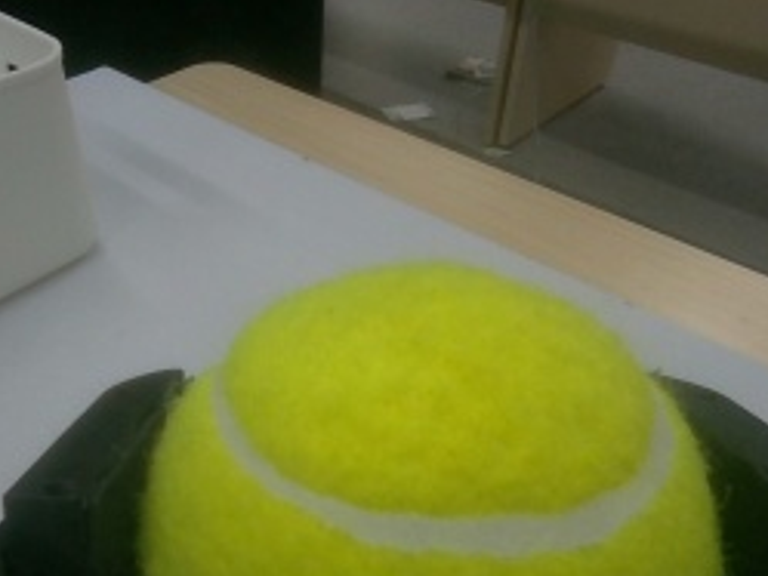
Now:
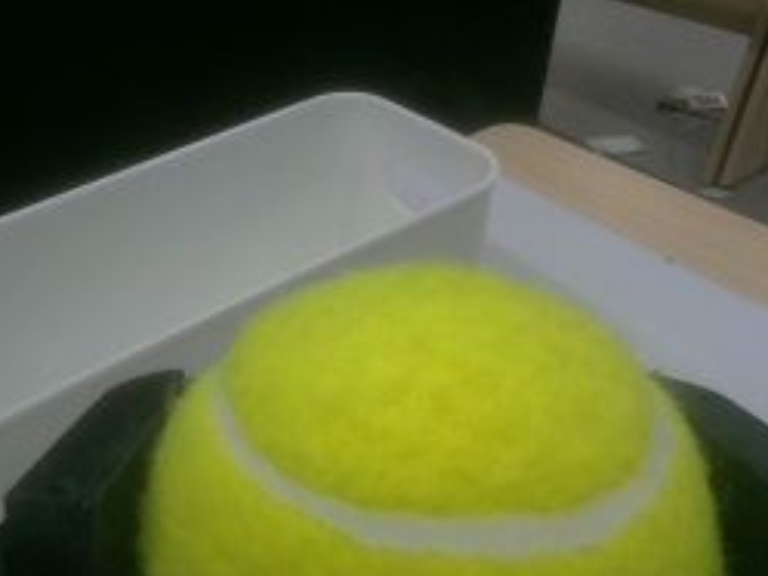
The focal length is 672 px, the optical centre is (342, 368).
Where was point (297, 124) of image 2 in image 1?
out of view
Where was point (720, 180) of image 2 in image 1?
[499, 140]
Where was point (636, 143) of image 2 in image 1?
[427, 110]
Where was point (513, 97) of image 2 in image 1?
[296, 63]
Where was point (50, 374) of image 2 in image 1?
out of view
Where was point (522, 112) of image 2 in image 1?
[306, 78]
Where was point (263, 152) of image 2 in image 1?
out of view
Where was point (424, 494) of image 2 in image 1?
moved
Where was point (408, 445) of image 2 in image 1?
moved
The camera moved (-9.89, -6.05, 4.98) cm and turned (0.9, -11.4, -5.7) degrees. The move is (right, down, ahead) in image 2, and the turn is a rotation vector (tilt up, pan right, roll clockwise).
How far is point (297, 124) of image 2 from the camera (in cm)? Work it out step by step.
In image 1: out of view, so can't triangulate
Estimated depth ≈ 27.7 cm
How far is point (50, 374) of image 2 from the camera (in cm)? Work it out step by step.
In image 1: out of view, so can't triangulate
Estimated depth ≈ 26.3 cm
